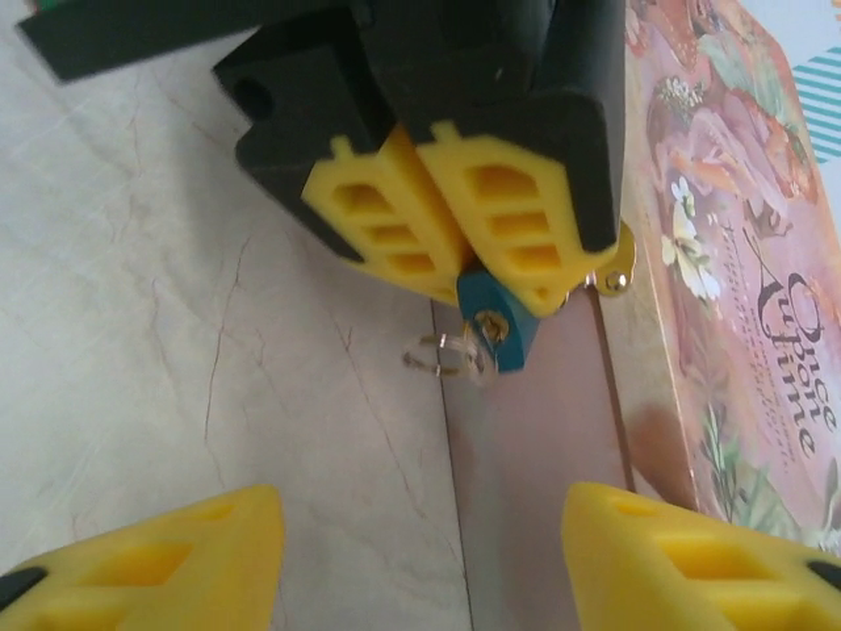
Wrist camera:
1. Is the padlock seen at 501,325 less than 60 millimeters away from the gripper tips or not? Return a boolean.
true
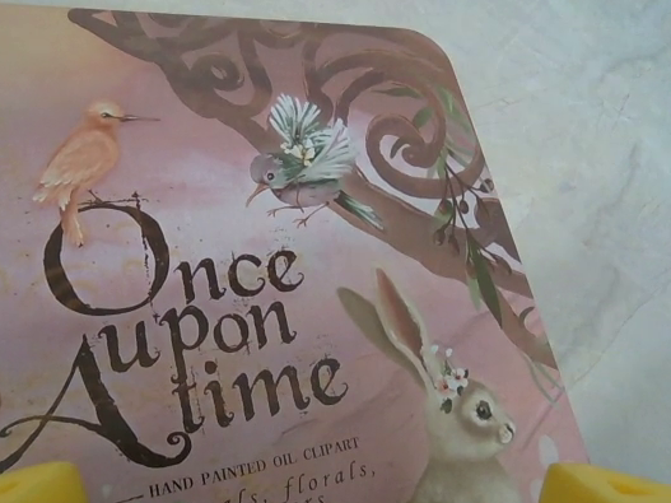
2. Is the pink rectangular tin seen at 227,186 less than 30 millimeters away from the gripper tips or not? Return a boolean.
false
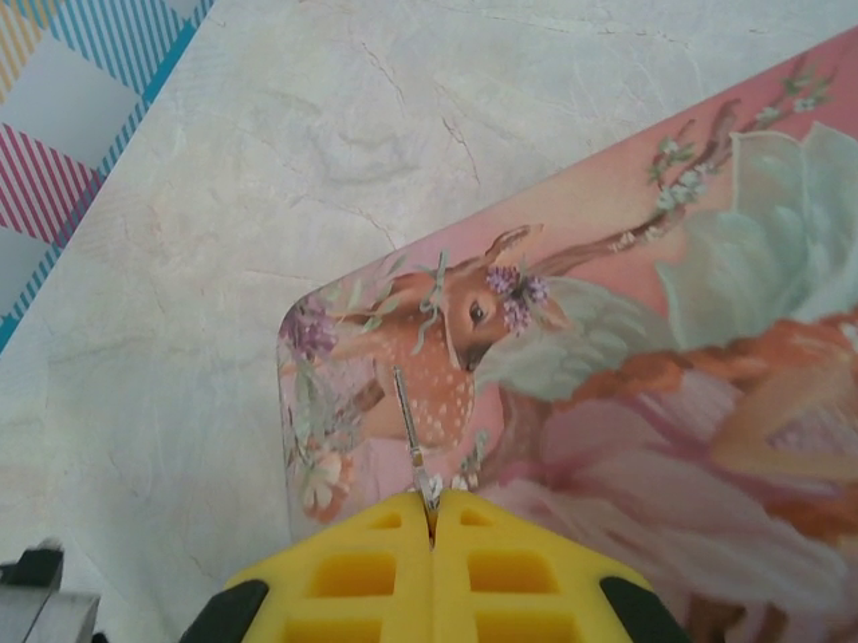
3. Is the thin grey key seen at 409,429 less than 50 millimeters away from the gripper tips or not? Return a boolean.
true
